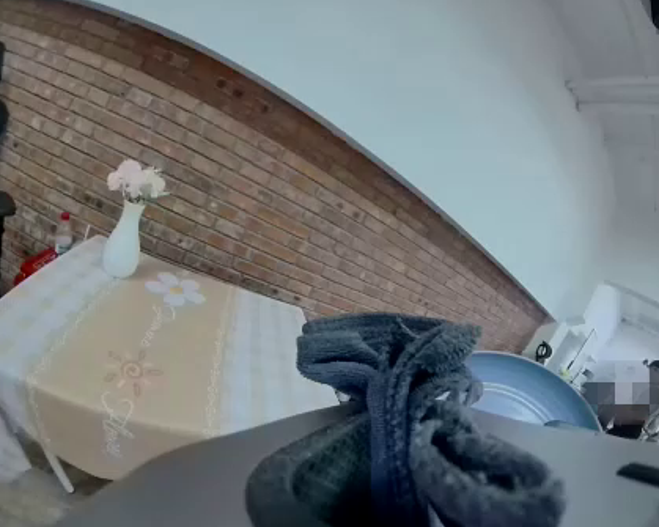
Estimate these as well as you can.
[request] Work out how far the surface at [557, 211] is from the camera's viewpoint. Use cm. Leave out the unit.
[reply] 129.4
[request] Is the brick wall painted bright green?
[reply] No, the brick wall is a reddish-brown colour.
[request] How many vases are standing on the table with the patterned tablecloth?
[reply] One vase
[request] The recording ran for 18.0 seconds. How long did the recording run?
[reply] The recording ran for 18.0 seconds.
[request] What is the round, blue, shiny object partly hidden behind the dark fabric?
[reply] A blue plate
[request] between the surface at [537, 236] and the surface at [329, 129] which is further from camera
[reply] surface at [537, 236]
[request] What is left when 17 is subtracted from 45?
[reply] Subtracting 17 from 45 leaves 28.
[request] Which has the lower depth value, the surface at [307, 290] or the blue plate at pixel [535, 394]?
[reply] blue plate at pixel [535, 394]
